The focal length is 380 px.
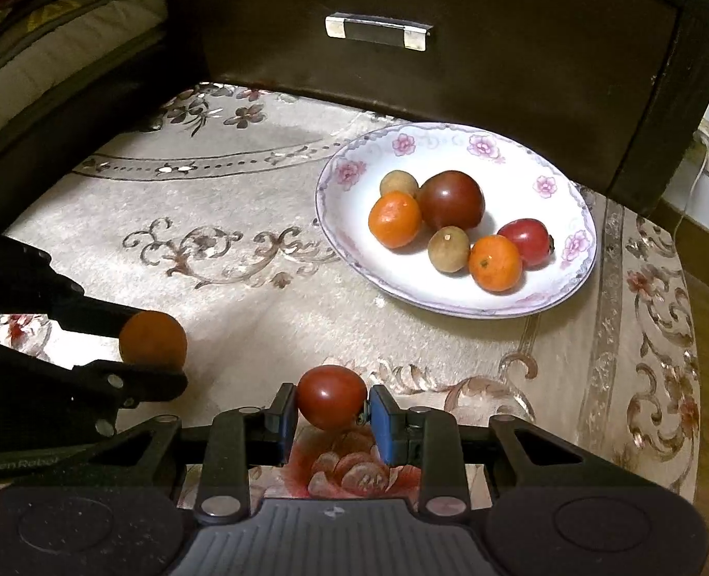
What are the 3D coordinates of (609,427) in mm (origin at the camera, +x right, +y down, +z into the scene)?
(142, 75, 167)

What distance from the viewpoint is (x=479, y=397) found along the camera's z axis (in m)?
0.184

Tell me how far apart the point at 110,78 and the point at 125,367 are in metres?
0.383

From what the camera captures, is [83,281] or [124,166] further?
[124,166]

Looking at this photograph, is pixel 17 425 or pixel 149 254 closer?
pixel 17 425

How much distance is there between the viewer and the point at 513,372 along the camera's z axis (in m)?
0.192

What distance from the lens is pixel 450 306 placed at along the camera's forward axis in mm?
185

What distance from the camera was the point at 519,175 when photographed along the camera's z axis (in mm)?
266

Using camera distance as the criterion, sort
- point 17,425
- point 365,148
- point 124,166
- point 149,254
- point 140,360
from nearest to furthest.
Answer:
point 17,425 < point 140,360 < point 149,254 < point 365,148 < point 124,166

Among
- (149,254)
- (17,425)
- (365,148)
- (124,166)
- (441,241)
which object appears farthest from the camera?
(124,166)

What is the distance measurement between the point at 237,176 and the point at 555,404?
280mm

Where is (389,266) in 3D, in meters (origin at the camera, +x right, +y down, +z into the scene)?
(0.021, -0.013, 0.226)

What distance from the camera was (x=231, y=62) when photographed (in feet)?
1.209

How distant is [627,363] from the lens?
0.625ft

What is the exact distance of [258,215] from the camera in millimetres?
267

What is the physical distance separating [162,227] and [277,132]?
0.471 ft

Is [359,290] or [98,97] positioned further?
[98,97]

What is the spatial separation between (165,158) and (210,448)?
0.322 meters

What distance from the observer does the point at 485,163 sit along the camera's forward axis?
0.915 ft

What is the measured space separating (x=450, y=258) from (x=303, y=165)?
0.514 ft

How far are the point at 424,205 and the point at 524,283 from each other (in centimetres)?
7.6

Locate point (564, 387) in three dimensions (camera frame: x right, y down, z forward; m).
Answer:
(0.117, 0.054, 0.185)

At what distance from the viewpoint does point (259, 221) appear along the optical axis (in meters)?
0.264
